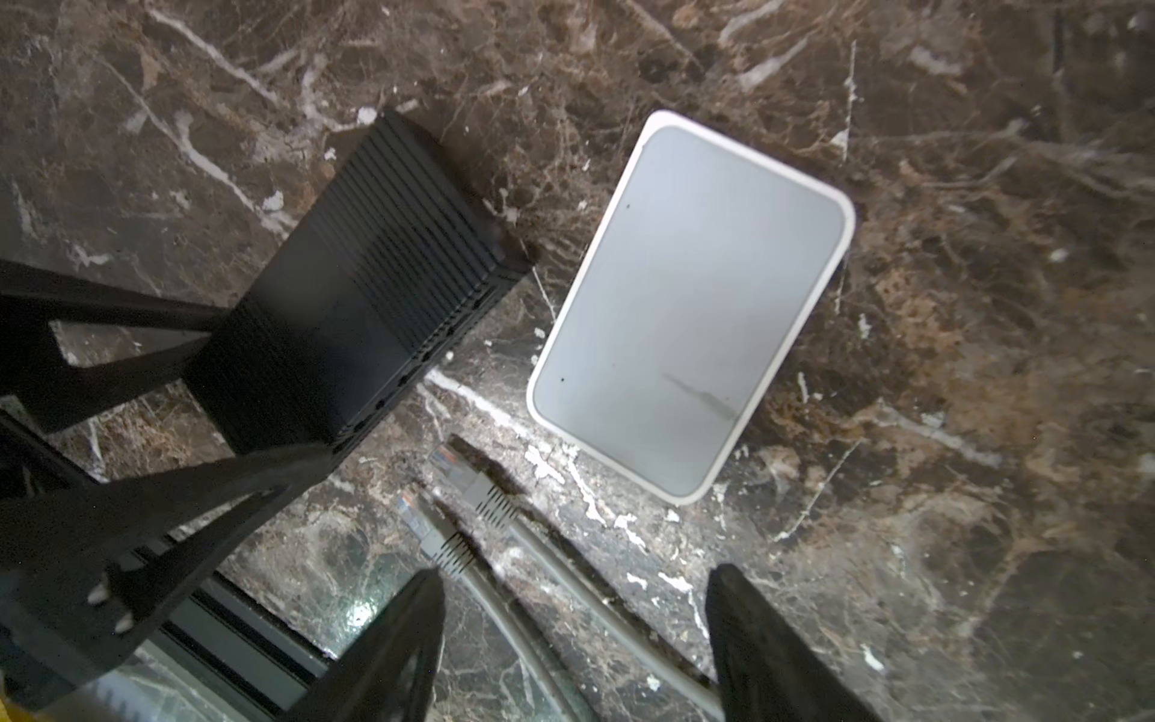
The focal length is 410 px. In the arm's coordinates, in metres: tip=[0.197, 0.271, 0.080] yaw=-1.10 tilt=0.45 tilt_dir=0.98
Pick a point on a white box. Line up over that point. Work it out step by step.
White box: pixel (687, 299)
Spot straight below the gripper: (613, 477)
Gap right in the image ≈ 0.027 m
Gap up in the image ≈ 0.065 m
Image right, in the arm's axes = (cos(yaw), sin(yaw)) = (cos(-1.10), sin(-1.10)) = (0.454, -0.891)
Image up, in the arm's axes = (-sin(yaw), cos(yaw)) = (0.891, 0.454)
Move = gap right × image right + gap up × image up = 0.027 × (0.454, -0.891) + 0.065 × (0.891, 0.454) = (0.070, 0.005) m
New position = tip + move = (0.197, 0.271) + (0.070, 0.005) = (0.267, 0.276) m
Distance to move = √(0.070² + 0.005²) = 0.070 m
Lined up before moving (within 0.02 m)? 0.070 ≥ 0.02, so no
